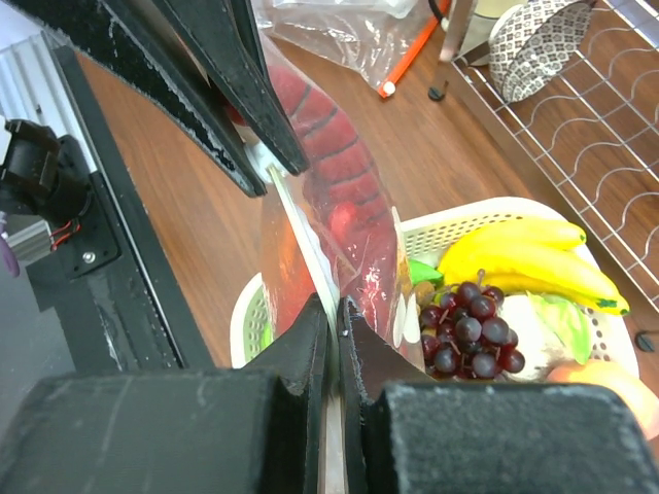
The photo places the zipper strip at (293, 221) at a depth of 125 millimetres.
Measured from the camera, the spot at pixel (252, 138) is 113 millimetres away.
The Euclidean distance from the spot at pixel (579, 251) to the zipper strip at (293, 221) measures 342 millimetres.
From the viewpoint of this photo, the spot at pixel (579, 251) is 372 millimetres away.
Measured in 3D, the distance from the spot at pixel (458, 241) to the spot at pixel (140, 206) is 405 millimetres.
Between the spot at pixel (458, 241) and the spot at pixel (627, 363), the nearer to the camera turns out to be the spot at pixel (627, 363).
